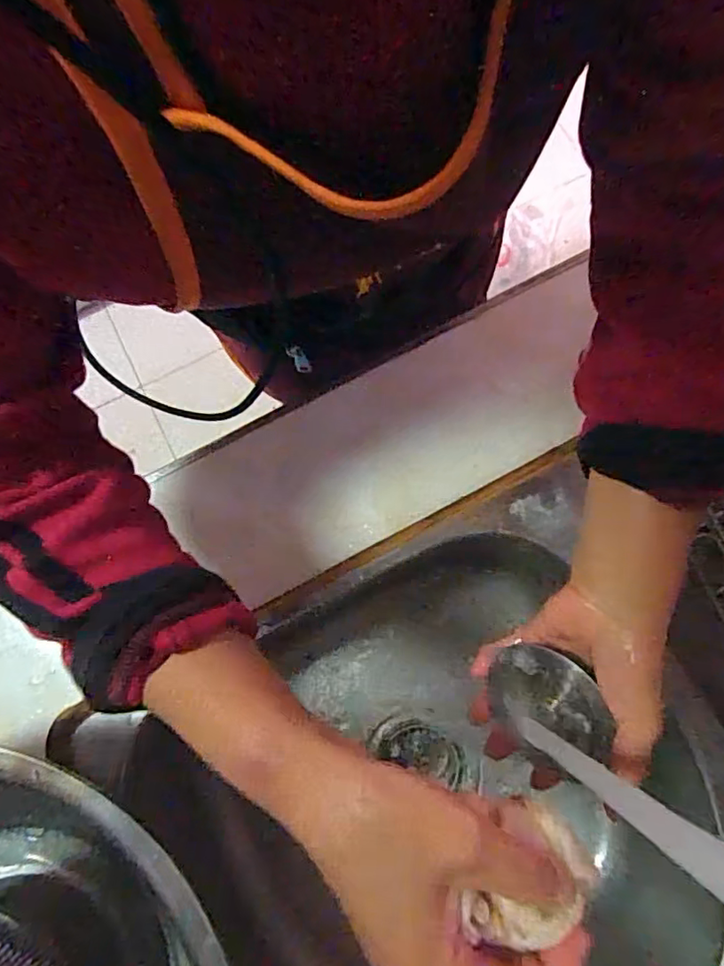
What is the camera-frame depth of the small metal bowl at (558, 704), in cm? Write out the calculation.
Edge pixels: (490, 712), (609, 712)
True size parallel to the image plane: about 7.2 cm
Apparent size = 609 - 490 = 119 px
Focal length: about 560 px
Distance from the camera = focal length * true size / apparent size = 560 * 7.2 / 119 = 33.9 cm
